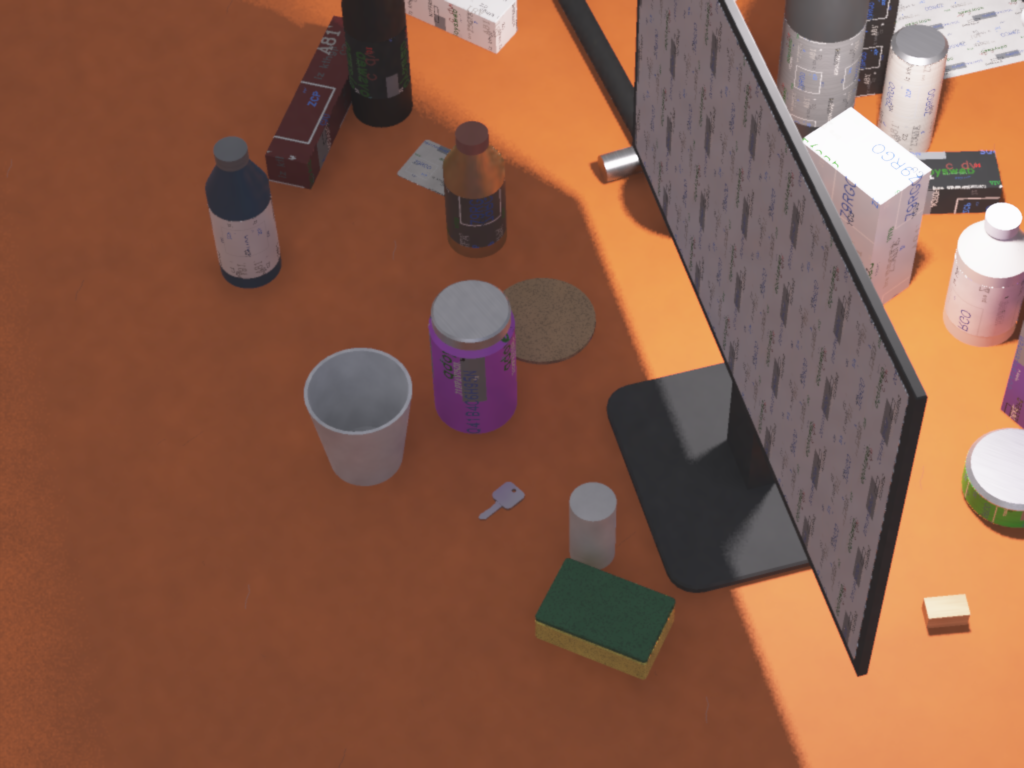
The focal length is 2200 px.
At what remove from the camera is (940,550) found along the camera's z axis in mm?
1854

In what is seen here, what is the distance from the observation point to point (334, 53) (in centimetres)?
217.1

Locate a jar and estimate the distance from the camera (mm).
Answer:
(473,356), 1842 mm

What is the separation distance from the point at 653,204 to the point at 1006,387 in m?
0.387

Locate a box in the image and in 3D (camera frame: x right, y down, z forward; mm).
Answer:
(313,114), at (-191, -260, 2122)

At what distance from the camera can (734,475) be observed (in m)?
1.892

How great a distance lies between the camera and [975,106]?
7.092 feet

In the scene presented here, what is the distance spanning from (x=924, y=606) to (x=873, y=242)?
326 mm

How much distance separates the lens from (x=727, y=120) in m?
1.639

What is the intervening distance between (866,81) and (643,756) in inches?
29.94

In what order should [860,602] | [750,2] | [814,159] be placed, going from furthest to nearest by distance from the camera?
1. [750,2]
2. [814,159]
3. [860,602]

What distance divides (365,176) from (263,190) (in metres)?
0.182

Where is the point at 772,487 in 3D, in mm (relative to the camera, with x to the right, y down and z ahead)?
(223, 89, 1884)

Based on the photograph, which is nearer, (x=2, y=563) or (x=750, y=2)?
(x=2, y=563)

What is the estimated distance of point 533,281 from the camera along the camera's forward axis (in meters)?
2.034

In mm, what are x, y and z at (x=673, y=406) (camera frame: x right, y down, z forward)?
(142, 20, 1937)

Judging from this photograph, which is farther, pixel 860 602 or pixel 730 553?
pixel 730 553

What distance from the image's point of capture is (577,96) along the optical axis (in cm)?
218.1

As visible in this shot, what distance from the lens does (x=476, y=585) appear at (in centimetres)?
184.2
